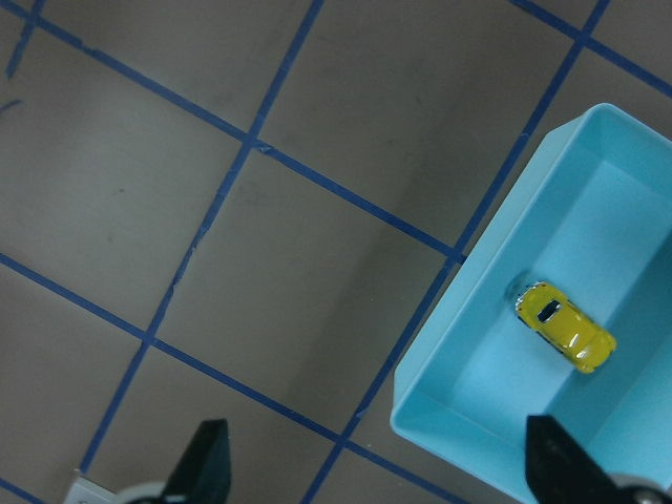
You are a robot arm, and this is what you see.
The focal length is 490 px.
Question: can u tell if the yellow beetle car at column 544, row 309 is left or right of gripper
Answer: right

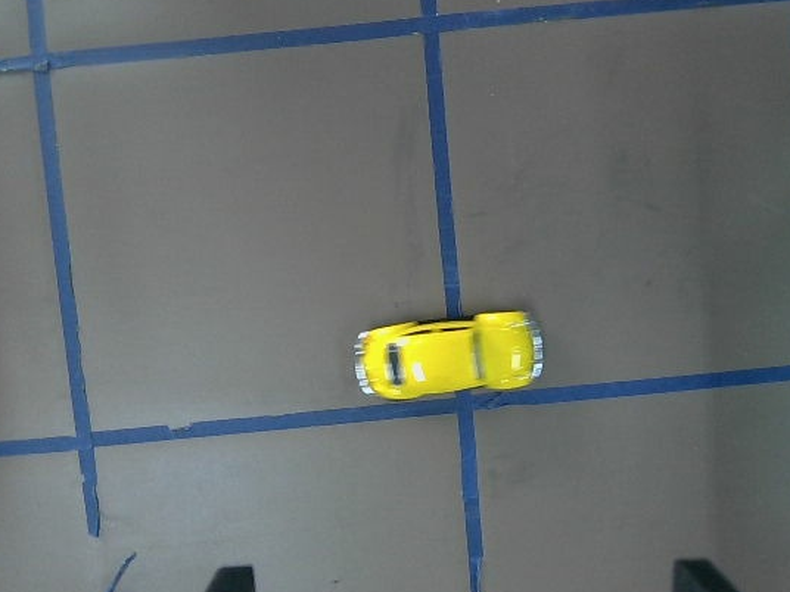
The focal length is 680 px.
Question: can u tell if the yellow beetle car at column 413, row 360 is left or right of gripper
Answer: left

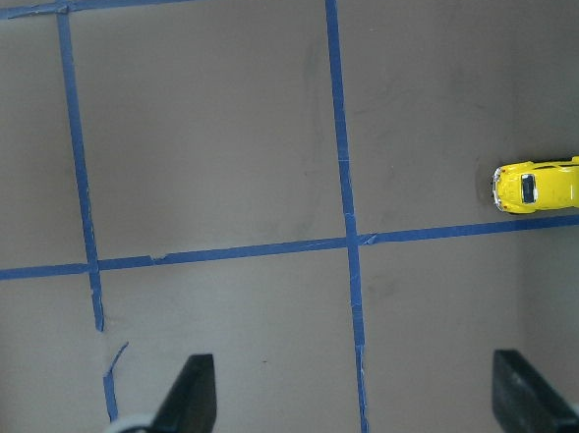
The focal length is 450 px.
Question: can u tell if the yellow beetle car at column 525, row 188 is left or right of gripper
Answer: right

